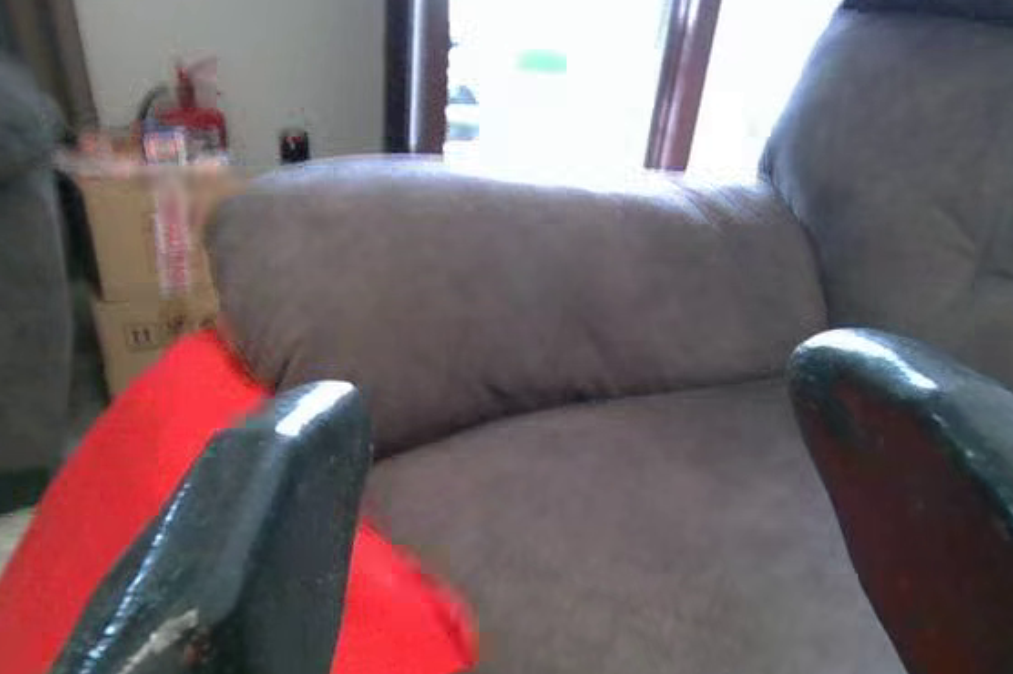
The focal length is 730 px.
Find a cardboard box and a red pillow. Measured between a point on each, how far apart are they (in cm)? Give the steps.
Cardboard box: pixel (150, 210), depth ≈ 111.3 cm
Red pillow: pixel (405, 638), depth ≈ 30.1 cm
Difference across the image ≈ 65.1 cm
Depth difference = 111.3 - 30.1 = 81.2 cm
Total distance = √(difference across the image² + depth difference²) = √(65.1² + 81.2²) = 104.1 cm
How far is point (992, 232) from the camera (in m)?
0.612
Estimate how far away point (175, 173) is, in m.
1.112
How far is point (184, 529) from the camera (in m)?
0.063
